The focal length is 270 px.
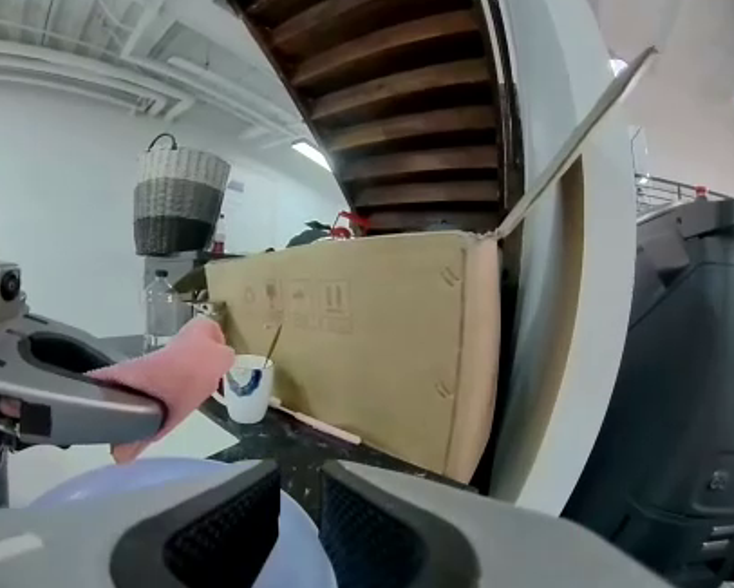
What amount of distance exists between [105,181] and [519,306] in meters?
3.11

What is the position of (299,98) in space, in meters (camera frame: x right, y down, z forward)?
(-0.412, -1.398, 1.720)

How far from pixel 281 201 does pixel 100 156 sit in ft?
6.93

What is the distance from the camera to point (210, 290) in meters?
0.51

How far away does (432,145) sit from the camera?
6.190 ft

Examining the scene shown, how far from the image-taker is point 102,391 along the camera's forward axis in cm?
8.8

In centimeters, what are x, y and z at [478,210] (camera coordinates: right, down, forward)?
(90.2, -67.0, 220.3)

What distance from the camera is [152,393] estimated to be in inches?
4.32

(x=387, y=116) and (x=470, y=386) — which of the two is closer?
(x=470, y=386)

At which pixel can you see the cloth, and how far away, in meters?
(174, 380), 0.117 meters

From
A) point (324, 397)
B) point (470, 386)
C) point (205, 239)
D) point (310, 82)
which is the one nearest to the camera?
point (470, 386)

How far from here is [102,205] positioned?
1.52 m

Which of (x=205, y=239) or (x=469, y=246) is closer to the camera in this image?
(x=469, y=246)

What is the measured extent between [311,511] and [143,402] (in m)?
0.21

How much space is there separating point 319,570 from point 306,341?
0.941 ft

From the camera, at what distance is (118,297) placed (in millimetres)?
1669

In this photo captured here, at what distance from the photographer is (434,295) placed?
28.9 cm

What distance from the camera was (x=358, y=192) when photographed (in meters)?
2.45
